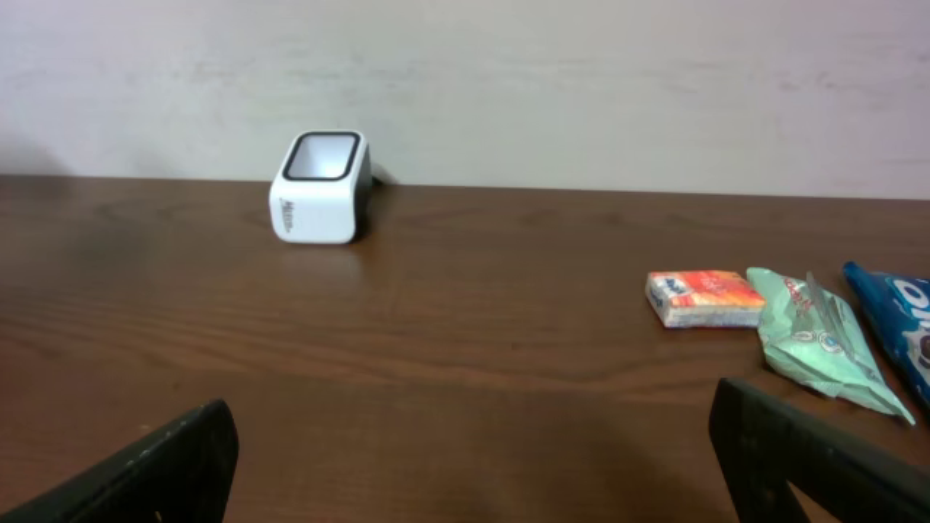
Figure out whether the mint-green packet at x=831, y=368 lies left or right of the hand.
Confirmed: right.
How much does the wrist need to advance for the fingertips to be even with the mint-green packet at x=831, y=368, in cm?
17.4 cm.
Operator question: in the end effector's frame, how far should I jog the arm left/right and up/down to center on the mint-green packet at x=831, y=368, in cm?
Shift 23.7 cm right and 11.7 cm down.
